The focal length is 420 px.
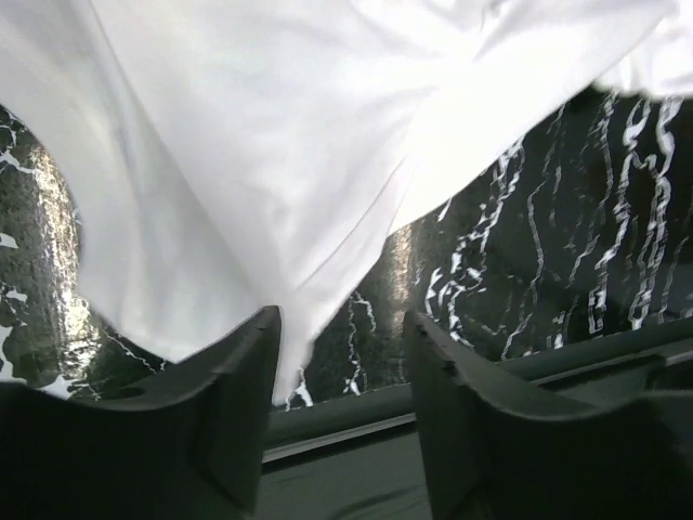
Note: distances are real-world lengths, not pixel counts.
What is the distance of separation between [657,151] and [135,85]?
0.390 metres

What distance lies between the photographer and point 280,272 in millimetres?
244

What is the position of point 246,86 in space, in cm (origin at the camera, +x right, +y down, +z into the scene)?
(-5.1, -8.9, 21.1)

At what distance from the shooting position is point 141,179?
20.3cm

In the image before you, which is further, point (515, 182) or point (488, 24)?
point (515, 182)

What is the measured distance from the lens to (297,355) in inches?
10.34

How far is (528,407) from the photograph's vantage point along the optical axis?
0.214ft

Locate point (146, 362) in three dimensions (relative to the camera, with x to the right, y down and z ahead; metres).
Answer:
(-0.109, 0.053, 0.226)

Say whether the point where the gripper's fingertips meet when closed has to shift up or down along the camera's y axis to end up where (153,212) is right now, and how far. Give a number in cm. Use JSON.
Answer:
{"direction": "up", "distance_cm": 4.5}

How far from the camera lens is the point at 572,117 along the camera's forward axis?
0.303m

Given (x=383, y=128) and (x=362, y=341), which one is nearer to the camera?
(x=383, y=128)

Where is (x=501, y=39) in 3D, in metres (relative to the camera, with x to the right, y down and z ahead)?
(0.096, -0.140, 0.261)

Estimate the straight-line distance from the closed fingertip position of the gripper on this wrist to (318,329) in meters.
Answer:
0.118

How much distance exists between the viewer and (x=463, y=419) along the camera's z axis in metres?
0.074

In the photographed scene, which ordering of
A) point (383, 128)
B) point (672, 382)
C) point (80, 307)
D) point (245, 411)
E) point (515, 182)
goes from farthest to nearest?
point (672, 382), point (515, 182), point (383, 128), point (80, 307), point (245, 411)

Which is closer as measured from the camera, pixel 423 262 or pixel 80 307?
pixel 80 307

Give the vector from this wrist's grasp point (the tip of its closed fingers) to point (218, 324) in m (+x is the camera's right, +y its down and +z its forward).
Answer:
(-0.071, 0.015, 0.088)

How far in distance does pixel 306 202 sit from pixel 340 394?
13.2cm

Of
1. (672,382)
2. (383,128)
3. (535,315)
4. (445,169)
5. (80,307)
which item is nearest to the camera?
(80,307)

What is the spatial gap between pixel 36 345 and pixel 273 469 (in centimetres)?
15.9

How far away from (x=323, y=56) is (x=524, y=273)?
0.703ft

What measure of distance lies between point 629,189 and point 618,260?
0.062 meters

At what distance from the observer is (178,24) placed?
19.2 centimetres

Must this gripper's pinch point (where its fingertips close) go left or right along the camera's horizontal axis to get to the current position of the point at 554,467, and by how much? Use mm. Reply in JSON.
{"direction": "right", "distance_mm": 26}

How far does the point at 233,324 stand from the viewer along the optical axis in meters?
0.241

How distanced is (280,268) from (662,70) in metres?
0.331

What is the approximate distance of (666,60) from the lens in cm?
32.3
